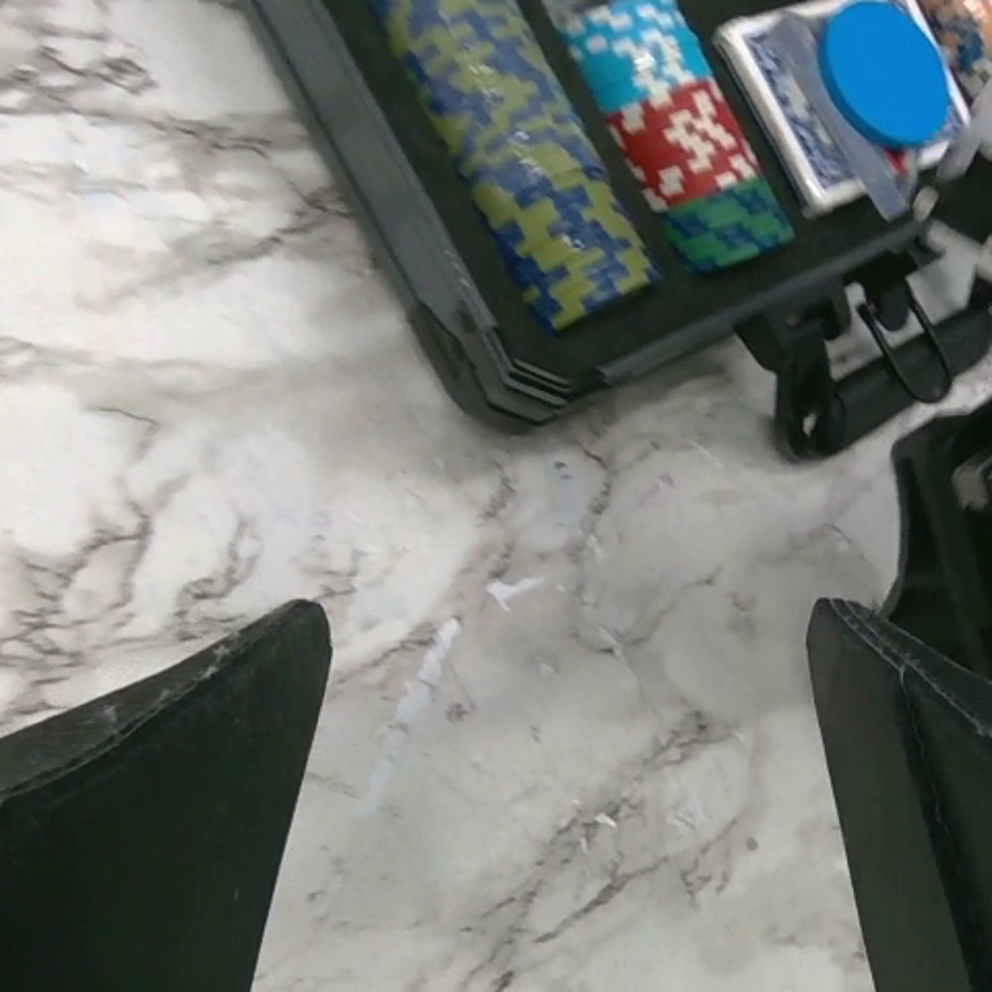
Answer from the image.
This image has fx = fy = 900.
In the gripper's forward direction, the gap from the tips to the poker chip at [507, 125] measures 0.144 m.
For the fingers to line up with the poker chip at [507, 125], the hand should shift 0.020 m left.
